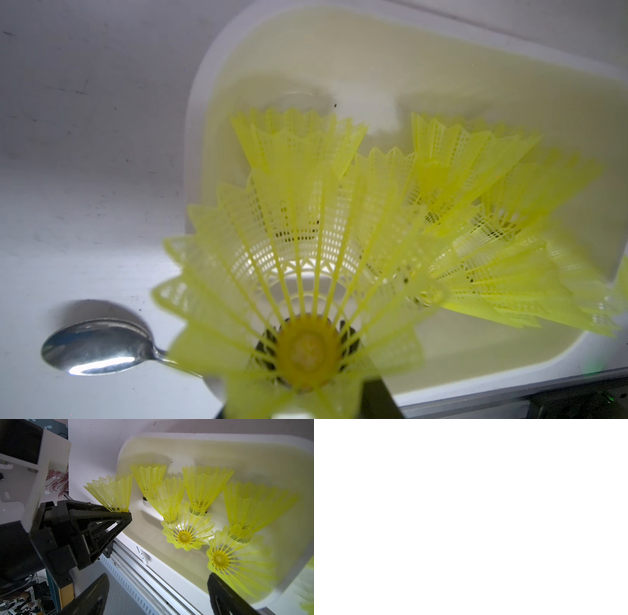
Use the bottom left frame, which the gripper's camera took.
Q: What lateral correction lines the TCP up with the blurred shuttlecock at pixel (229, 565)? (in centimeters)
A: Around 9.2 centimeters to the right.
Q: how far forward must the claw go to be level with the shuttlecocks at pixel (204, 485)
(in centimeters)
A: About 8.9 centimeters along the axis.
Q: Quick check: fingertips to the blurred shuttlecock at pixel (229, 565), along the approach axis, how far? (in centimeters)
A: It's 3.8 centimeters.
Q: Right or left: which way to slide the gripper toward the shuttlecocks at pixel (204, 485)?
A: Hmm, right.
